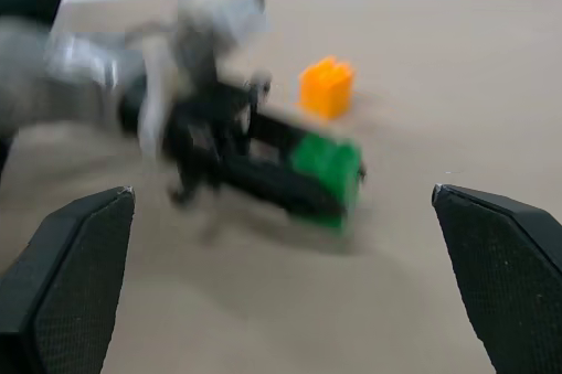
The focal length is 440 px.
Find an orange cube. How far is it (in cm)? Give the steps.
Location: (326, 81)
Endpoints: (326, 57), (326, 118)
Apparent span = 118 - 57 = 61 px
Actual span: about 5.2 cm
Distance from the camera = focal length * actual span / apparent span = 440 * 5.2 / 61 = 37.5 cm
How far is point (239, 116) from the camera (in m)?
0.27
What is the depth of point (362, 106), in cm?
38.3
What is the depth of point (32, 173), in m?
0.32
